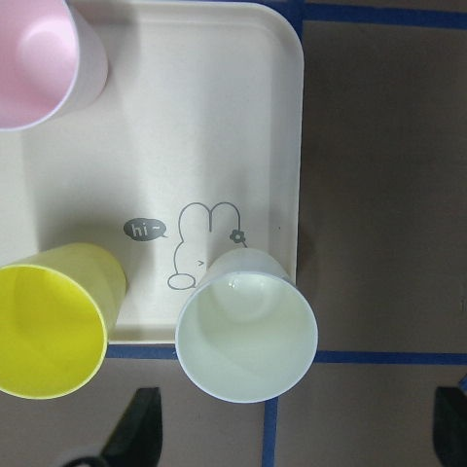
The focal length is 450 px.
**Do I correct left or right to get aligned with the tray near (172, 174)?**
left

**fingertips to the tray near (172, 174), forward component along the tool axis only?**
14.3 cm

